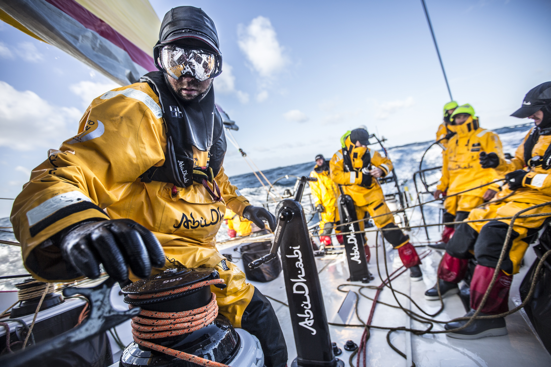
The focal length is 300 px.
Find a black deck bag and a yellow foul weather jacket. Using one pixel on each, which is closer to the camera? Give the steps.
Black deck bag: pixel (257, 254), depth ≈ 251.5 cm
Yellow foul weather jacket: pixel (123, 193), depth ≈ 83.6 cm
Depths: 83.6 < 251.5
Closer to the camera: yellow foul weather jacket
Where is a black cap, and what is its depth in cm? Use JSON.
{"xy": [188, 28], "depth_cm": 94.2}
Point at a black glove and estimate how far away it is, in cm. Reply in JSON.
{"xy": [112, 248], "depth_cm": 52.5}
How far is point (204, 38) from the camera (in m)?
0.956
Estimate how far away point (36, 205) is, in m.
0.580
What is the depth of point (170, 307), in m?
0.713
